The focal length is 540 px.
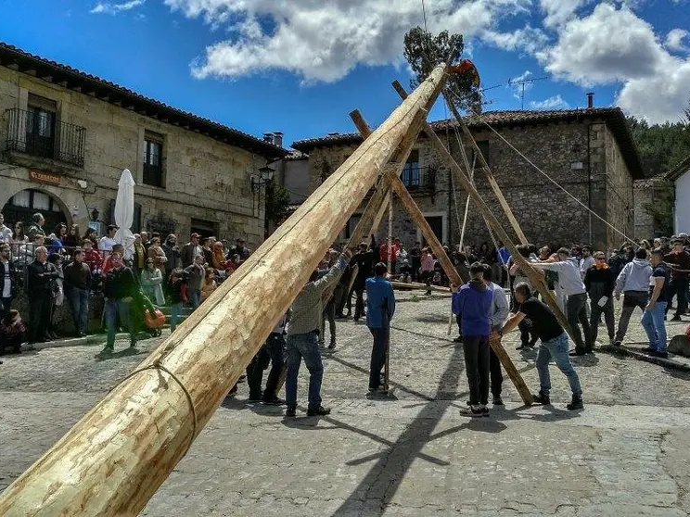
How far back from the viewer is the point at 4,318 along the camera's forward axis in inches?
413

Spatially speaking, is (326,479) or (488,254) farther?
(488,254)

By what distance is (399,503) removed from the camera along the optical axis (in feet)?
12.3

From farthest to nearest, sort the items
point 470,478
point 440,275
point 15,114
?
1. point 440,275
2. point 15,114
3. point 470,478

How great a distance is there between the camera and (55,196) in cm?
1687

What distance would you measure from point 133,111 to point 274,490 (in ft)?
58.8

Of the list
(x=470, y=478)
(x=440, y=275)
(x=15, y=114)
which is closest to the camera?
(x=470, y=478)

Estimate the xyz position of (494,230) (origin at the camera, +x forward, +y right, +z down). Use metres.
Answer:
(7.86, 2.21, -0.42)

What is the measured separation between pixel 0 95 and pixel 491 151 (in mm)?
18747

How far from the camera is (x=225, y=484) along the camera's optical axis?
4.15 metres

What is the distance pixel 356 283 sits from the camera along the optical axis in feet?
43.6

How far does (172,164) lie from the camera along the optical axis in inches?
805

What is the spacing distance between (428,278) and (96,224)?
11.0 m

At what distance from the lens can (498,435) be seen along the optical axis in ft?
17.3

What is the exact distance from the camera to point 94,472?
4.67 feet

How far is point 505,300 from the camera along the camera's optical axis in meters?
6.93

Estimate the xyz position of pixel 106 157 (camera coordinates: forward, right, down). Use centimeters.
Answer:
(1831, -788, -336)

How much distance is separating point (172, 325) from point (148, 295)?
835 mm

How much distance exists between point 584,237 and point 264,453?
20.8 metres

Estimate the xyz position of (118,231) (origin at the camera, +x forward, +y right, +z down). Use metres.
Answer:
(13.66, -5.59, -0.68)

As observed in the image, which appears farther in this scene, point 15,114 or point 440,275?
point 440,275

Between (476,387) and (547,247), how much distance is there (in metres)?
5.74

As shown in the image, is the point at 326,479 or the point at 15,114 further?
the point at 15,114
